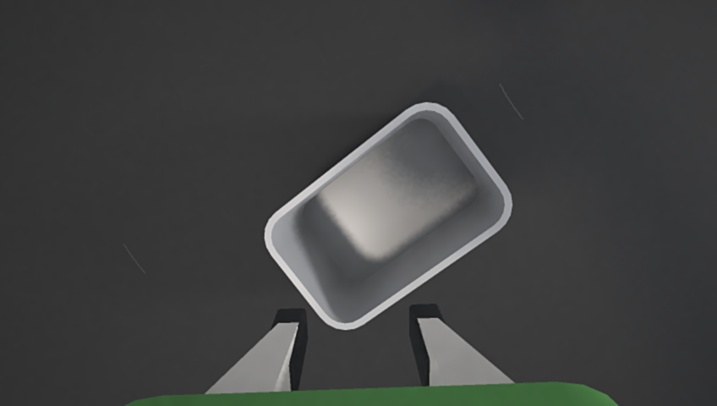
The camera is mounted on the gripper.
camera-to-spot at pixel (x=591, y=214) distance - 29.0 cm
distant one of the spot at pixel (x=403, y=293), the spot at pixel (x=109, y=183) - the spot at pixel (x=109, y=183)
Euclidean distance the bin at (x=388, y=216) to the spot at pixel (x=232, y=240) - 12.4 cm
